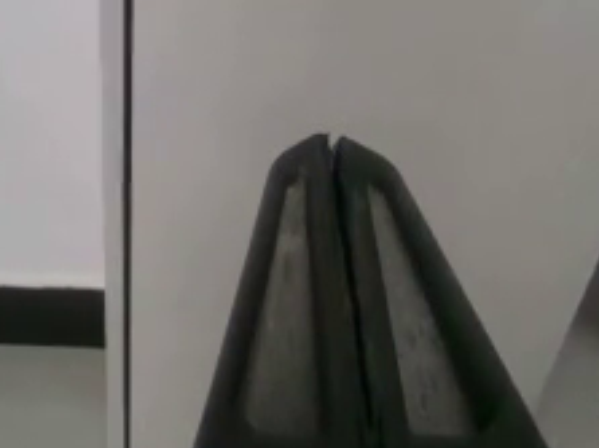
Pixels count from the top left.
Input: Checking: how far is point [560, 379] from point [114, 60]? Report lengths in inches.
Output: 18.5 inches
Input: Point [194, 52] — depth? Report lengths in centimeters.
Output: 33.2 centimeters
